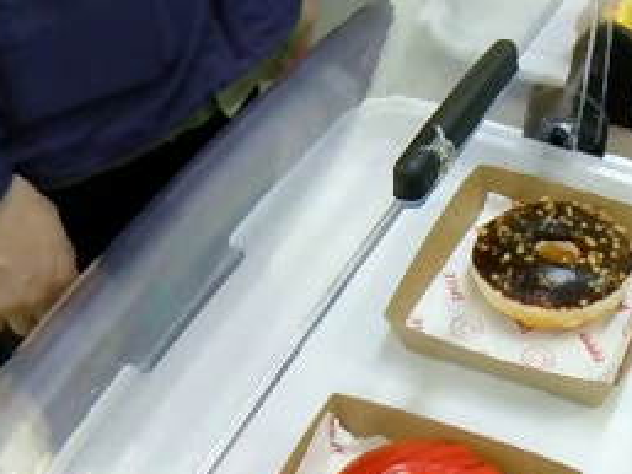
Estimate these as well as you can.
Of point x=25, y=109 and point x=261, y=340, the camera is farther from point x=25, y=109.
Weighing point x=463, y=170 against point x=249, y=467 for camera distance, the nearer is point x=249, y=467.
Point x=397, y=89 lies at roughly 0.353 m from the camera.
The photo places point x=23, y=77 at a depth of 0.594 m.
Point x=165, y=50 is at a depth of 0.635 m.
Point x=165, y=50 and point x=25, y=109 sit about 0.108 m from each other.
